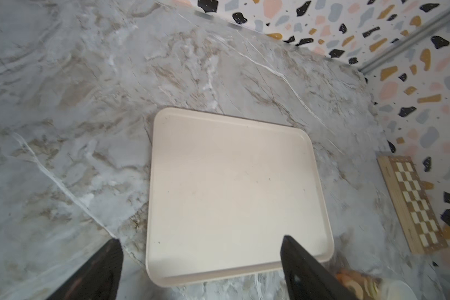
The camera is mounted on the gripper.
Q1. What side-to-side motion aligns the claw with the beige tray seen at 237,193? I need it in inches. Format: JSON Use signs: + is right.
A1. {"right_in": 2.6}

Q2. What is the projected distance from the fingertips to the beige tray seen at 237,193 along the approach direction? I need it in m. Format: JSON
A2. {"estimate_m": 0.209}

